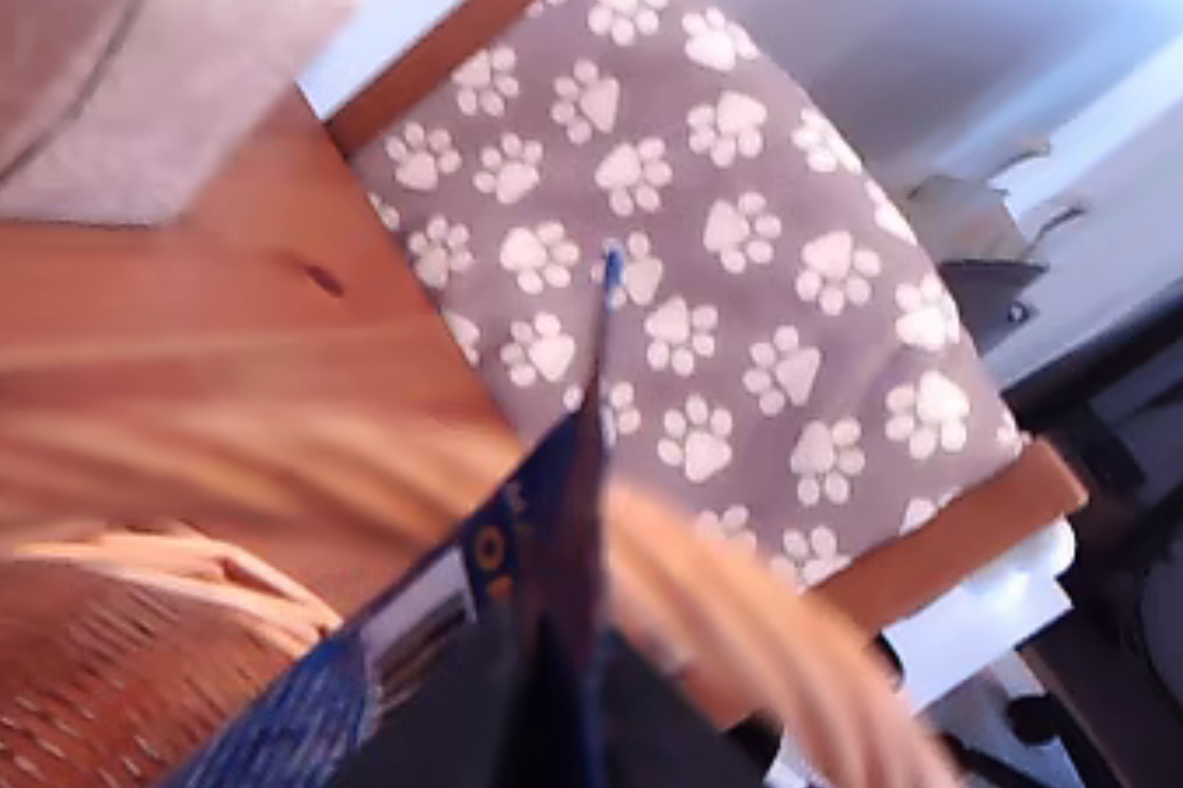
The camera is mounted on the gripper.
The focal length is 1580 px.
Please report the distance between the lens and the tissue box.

47.8 cm

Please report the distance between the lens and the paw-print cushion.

62.1 cm

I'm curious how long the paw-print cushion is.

26.2 cm

